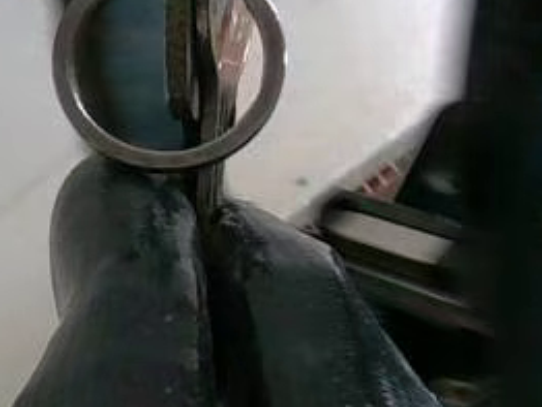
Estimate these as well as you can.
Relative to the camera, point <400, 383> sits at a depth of 6.8 cm.
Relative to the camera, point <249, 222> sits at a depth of 8.5 cm.
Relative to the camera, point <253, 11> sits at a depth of 9.6 cm.
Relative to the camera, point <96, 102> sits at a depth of 9.7 cm.
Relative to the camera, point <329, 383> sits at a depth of 6.5 cm.
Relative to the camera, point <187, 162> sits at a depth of 8.9 cm.
